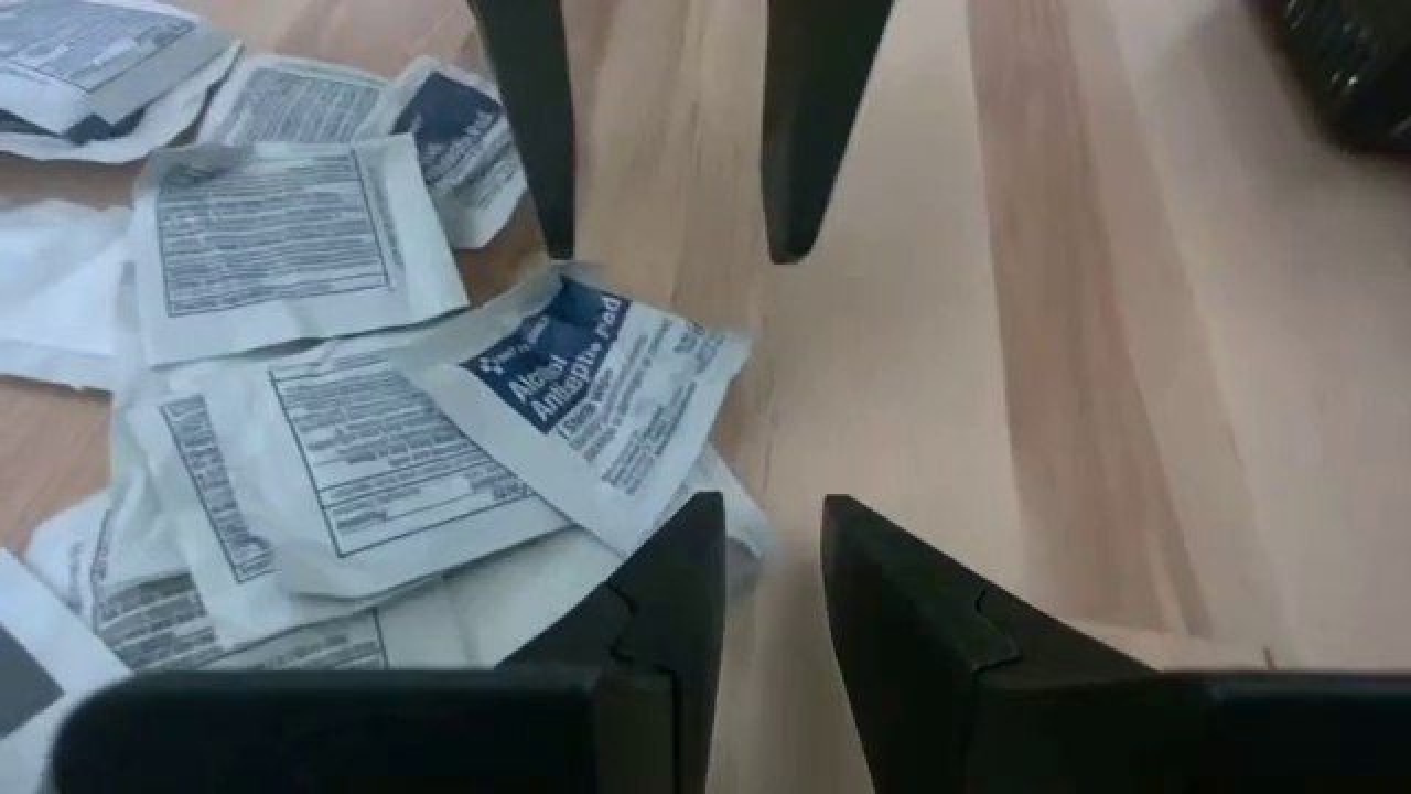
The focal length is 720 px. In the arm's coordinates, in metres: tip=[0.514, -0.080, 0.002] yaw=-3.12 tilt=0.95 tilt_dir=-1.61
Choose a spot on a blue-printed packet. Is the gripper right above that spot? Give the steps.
Blue-printed packet: at (569, 373)
Spot straight below the gripper: (767, 543)
Error right in the picture ≈ -0.034 m
Error up in the picture ≈ 0.028 m
Picture right, in the arm's axes = (cos(yaw), sin(yaw)) = (cos(-3.12), sin(-3.12)) = (-1.000, -0.022)
Picture up, in the arm's axes = (-sin(yaw), cos(yaw)) = (0.022, -1.000)
Move = error right × picture right + error up × picture up = -0.034 × (-1.000, -0.022) + 0.028 × (0.022, -1.000) = (0.035, -0.027) m
New position = tip + move = (0.514, -0.080) + (0.035, -0.027) = (0.549, -0.107) m
Length of the move = √(0.035² + (-0.027)²) = 0.044 m
Lined up (within 0.02 m)? 0.044 ≥ 0.02, so no
